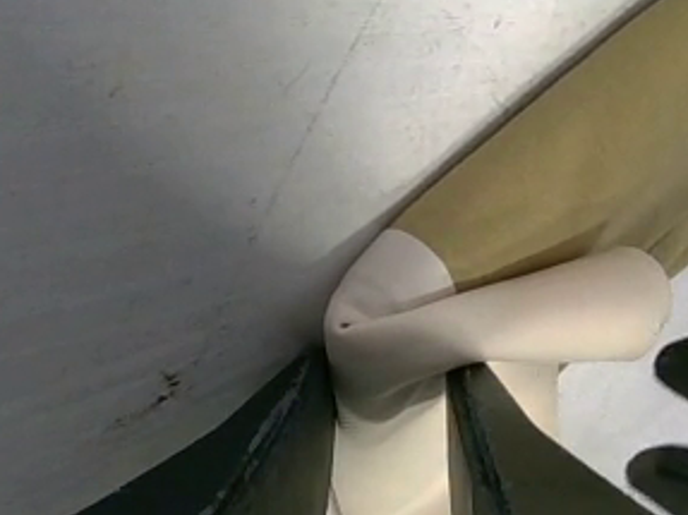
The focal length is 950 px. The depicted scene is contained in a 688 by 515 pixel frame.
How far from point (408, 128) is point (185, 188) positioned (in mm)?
36

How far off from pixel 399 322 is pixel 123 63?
0.062m

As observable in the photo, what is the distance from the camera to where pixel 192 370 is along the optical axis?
0.425 ft

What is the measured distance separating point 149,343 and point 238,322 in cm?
1.5

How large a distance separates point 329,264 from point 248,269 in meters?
0.016

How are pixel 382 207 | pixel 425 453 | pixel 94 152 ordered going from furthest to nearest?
pixel 425 453 → pixel 382 207 → pixel 94 152

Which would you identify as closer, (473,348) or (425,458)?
(473,348)

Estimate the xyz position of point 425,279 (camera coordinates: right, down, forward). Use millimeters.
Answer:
(12, 3, 141)

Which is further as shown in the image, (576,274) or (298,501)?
(576,274)

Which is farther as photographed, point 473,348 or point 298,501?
point 473,348

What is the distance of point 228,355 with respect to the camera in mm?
134

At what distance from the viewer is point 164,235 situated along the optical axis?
0.111 m

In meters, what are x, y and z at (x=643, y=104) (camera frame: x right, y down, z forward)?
(0.050, -0.026, 0.155)

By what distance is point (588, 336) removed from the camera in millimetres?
144

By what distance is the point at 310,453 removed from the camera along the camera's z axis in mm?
125

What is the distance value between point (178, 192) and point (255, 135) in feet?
0.037

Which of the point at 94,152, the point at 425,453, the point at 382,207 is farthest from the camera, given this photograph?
the point at 425,453

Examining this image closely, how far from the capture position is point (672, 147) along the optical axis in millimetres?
163

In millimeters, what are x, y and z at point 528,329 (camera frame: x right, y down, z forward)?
(28, 11, 141)

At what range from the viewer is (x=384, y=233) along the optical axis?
0.462ft

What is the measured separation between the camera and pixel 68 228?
0.100 metres

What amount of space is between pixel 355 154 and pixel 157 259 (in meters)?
0.031

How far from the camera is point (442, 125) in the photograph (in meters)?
0.136
